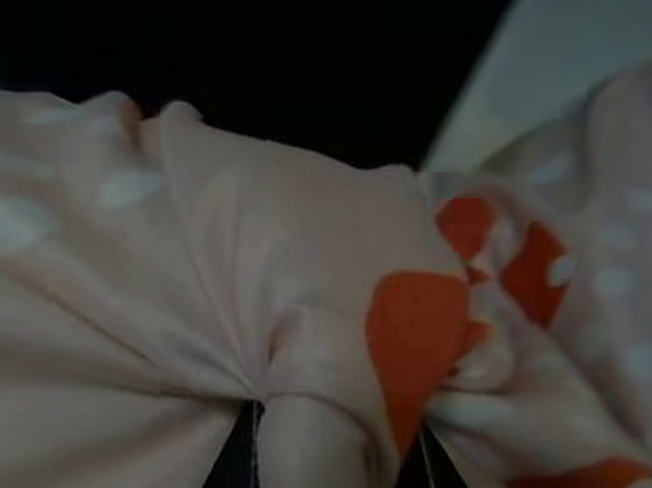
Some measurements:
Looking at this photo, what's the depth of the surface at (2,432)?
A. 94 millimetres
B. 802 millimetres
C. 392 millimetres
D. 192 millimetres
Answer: A
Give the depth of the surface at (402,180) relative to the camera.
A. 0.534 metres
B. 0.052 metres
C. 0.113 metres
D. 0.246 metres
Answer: C
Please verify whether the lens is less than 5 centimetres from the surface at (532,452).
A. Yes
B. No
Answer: B
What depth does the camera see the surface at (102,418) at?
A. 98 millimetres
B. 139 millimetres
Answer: A
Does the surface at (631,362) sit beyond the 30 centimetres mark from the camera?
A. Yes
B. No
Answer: B
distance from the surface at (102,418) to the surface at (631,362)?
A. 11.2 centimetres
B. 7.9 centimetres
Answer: A
